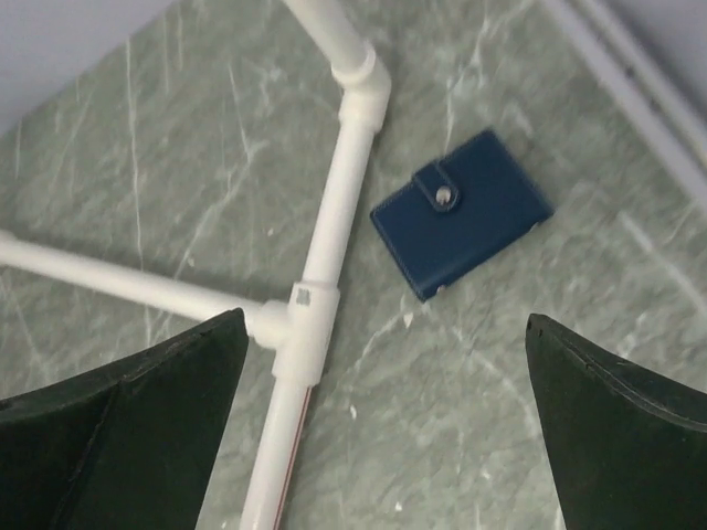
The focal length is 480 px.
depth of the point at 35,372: 458 millimetres
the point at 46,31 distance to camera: 467 millimetres
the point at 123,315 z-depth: 431 millimetres
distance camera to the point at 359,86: 335 millimetres
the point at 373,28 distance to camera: 390 millimetres
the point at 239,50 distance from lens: 440 millimetres
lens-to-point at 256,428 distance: 361 millimetres
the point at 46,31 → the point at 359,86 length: 327 millimetres
